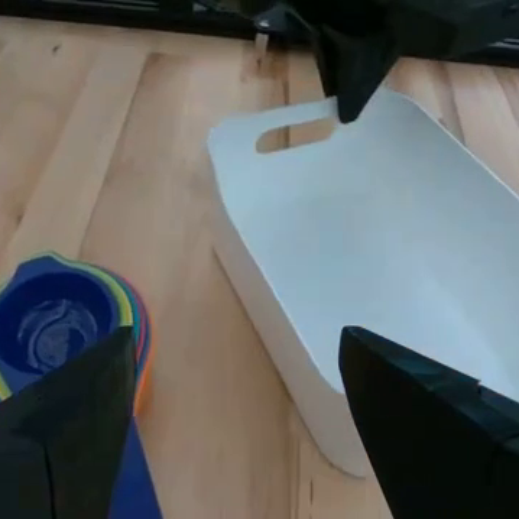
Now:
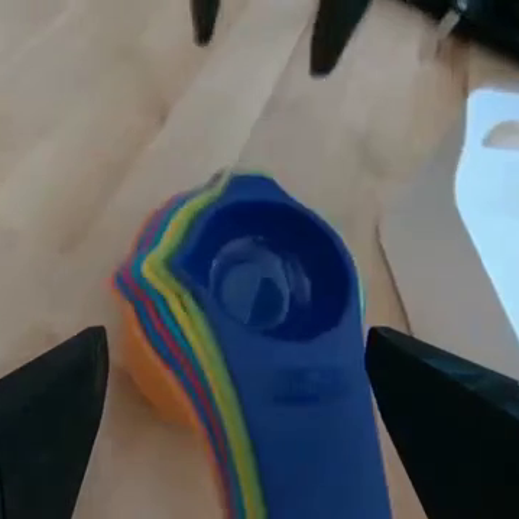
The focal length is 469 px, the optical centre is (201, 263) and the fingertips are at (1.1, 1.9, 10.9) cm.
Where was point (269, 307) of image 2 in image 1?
[74, 348]
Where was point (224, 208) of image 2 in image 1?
[15, 290]
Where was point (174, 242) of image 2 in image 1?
out of view
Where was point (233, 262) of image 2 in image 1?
[43, 325]
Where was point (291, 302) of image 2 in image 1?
[87, 340]
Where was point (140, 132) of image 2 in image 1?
[1, 236]
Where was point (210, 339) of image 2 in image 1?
[8, 390]
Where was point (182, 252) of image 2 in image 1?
out of view
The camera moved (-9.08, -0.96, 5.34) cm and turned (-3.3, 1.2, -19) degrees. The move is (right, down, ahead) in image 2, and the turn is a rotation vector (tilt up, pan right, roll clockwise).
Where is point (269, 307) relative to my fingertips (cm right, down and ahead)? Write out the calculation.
Same point in image 1: (74, 348)
Lens distortion: small
Corrected for the turn = (74, 348) rotated by (3.3, -1.2, 19) degrees = (48, 274)
Disparity in x = 48 − 269 = -221 px
Pixels from centre = 48 − 201 = -153 px
Depth = (focal length × move right − pixels from centre × move ahead) ÷ disparity = (469 × (-9.08) − (-153) × 5.34) ÷ (-221) = (-4258.52 − (-817.02)) ÷ (-221) = -3441.5 ÷ (-221) = 15.6 cm
Right of the camera = (x − centre x) × depth ÷ focal length = (269 − 201) × 15.6 ÷ 469 = 2.3 cm
Down from the camera = (y − centre y) × depth ÷ focal length = (307 − 263) × 15.6 ÷ 469 = 1.5 cm
Offset = (right, down, depth) − fingertips = (2.3, 1.5, 15.6) − (1.1, 1.9, 10.9) = (1.2, -0.4, 4.7) cm
Between the fingers? no
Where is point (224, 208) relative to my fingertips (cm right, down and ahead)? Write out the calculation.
Same point in image 1: (15, 290)
Lens distortion: small
Corrected for the turn = (15, 290) rotated by (3.3, -1.2, 19) degrees = (9, 199)
Disparity in x = 9 − 224 = -215 px
Pixels from centre = 9 − 201 = -192 px
Depth = (focal length × move right − pixels from centre × move ahead) ÷ disparity = (469 × (-9.08) − (-192) × 5.34) ÷ (-215) = (-4258.52 − (-1025.28)) ÷ (-215) = -3233.24 ÷ (-215) = 15.0 cm
Right of the camera = (x − centre x) × depth ÷ focal length = (224 − 201) × 15.0 ÷ 469 = 0.7 cm
Down from the camera = (y − centre y) × depth ÷ focal length = (208 − 263) × 15.0 ÷ 469 = -1.8 cm
Offset = (right, down, depth) − fingertips = (0.7, -1.8, 15.0) − (1.1, 1.9, 10.9) = (-0.4, -3.7, 4.1) cm
Between the fingers? no
